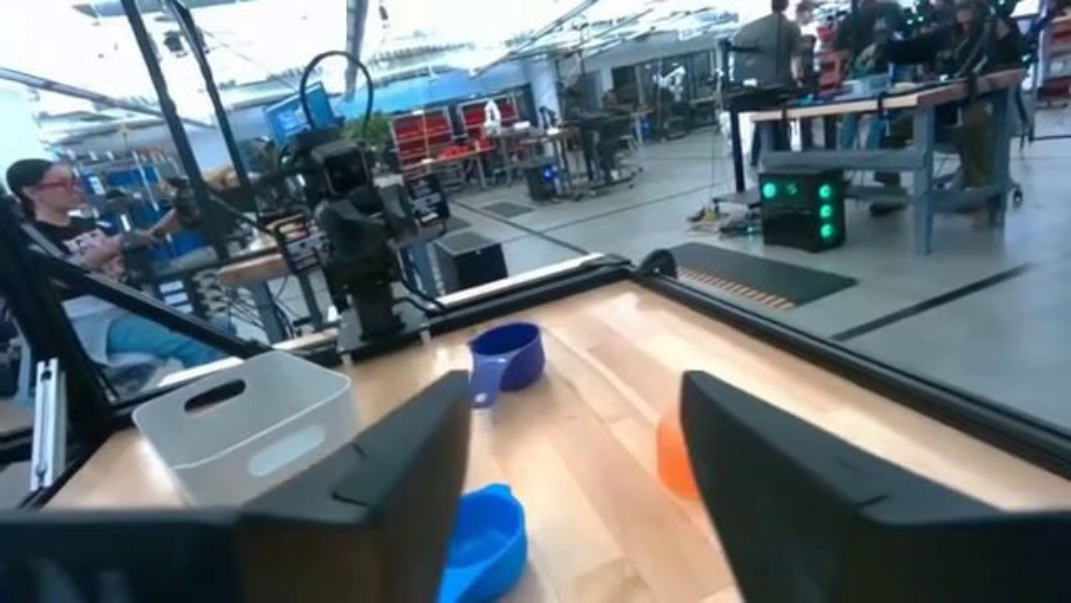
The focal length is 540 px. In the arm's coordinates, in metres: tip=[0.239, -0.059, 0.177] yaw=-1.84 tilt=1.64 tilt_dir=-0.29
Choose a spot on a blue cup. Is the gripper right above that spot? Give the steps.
Blue cup: pixel (477, 536)
Spot straight below the gripper: below the picture
Error right in the picture ≈ -0.082 m
Error up in the picture ≈ 0.189 m
Picture right, in the arm's axes = (cos(yaw), sin(yaw)) = (cos(-1.84), sin(-1.84)) = (-0.266, -0.964)
Picture up, in the arm's axes = (-sin(yaw), cos(yaw)) = (0.964, -0.266)
Move = error right · picture right + error up · picture up = -0.082 · (-0.266, -0.964) + 0.189 · (0.964, -0.266) = (0.204, 0.029) m
Goal = tip + move = (0.239, -0.059) + (0.204, 0.029) = (0.443, -0.030) m
Length of the move = √(0.204² + 0.029²) = 0.206 m
Lined up (within 0.02 m)? 0.206 ≥ 0.02, so no
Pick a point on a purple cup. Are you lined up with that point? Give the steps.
Purple cup: pixel (507, 355)
Spot straight below the gripper: below the picture
Error right in the picture ≈ -0.061 m
Error up in the picture ≈ 0.384 m
Picture right, in the arm's axes = (cos(yaw), sin(yaw)) = (cos(-1.84), sin(-1.84)) = (-0.266, -0.964)
Picture up, in the arm's axes = (-sin(yaw), cos(yaw)) = (0.964, -0.266)
Move = error right · picture right + error up · picture up = -0.061 · (-0.266, -0.964) + 0.384 · (0.964, -0.266) = (0.386, -0.043) m
Goal = tip + move = (0.239, -0.059) + (0.386, -0.043) = (0.625, -0.102) m
Length of the move = √(0.386² + (-0.043)²) = 0.388 m
Lined up (within 0.02 m)? 0.388 ≥ 0.02, so no
